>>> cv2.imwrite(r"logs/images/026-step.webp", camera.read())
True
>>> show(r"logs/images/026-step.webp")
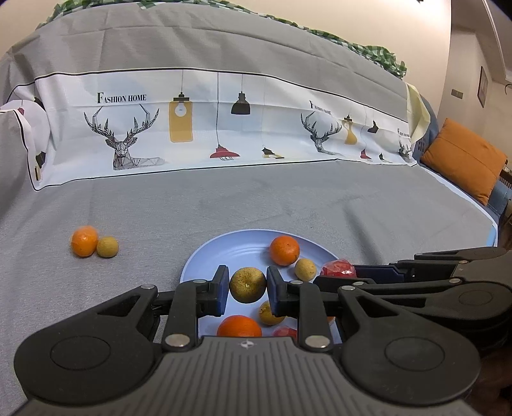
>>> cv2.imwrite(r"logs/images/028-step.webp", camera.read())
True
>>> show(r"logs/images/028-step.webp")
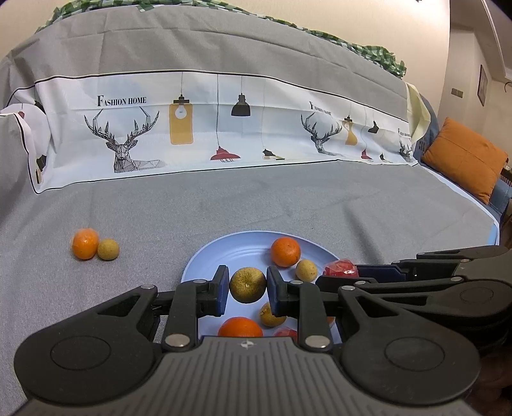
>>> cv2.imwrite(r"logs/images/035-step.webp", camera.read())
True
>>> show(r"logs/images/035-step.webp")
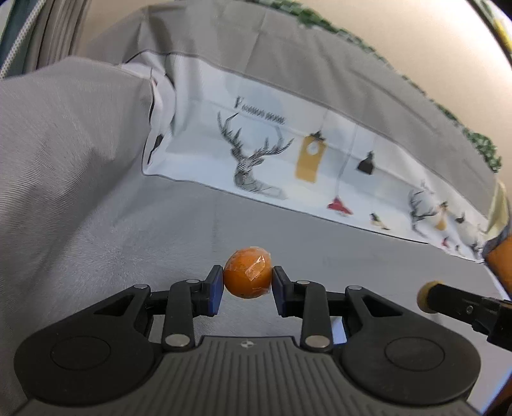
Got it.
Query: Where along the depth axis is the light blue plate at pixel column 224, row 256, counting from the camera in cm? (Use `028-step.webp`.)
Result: 28.6
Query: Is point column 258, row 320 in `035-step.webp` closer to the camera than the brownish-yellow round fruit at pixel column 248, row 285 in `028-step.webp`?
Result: No
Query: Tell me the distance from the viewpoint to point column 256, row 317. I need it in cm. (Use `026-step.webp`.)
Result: 22.5
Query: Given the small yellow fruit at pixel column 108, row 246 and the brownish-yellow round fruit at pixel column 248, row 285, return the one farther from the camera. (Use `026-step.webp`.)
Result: small yellow fruit
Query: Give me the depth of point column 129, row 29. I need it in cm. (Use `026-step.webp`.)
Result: 40.8
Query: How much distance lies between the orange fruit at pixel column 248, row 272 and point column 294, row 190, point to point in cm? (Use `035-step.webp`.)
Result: 44.3
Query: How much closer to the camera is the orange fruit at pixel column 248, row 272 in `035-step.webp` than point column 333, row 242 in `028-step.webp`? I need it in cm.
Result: 22.3
